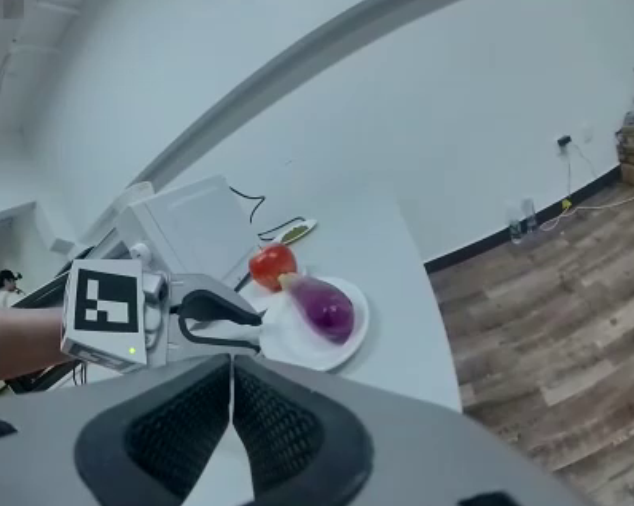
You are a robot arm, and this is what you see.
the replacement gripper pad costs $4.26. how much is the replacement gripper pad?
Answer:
it's $4.26
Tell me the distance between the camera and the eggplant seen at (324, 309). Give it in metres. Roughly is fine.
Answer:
roughly 0.23 m
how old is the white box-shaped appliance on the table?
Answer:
can't tell from the photo
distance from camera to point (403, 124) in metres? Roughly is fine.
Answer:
roughly 1.25 m
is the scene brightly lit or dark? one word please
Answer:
bright
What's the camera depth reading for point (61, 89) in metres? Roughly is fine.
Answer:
roughly 1.06 m
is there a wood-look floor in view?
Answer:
yes, there's a wood-look floor on the right side.
